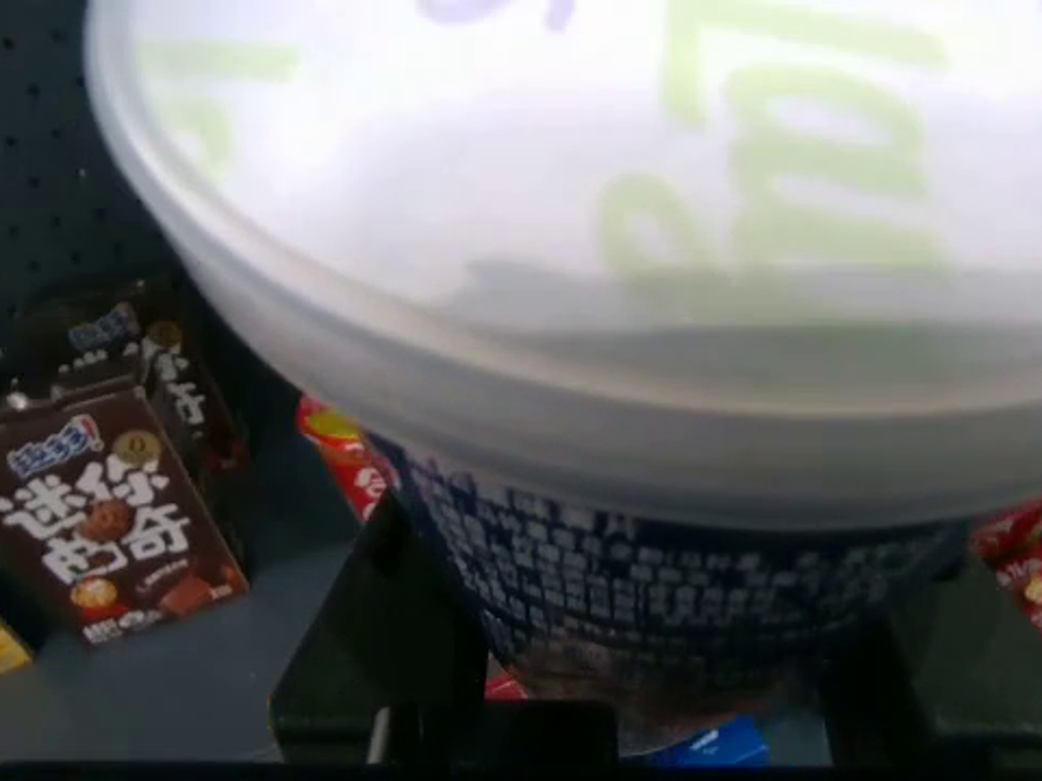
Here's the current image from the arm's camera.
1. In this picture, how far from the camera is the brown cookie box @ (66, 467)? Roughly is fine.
Around 0.34m.
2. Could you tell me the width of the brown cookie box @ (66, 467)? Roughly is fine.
Around 0.09m.
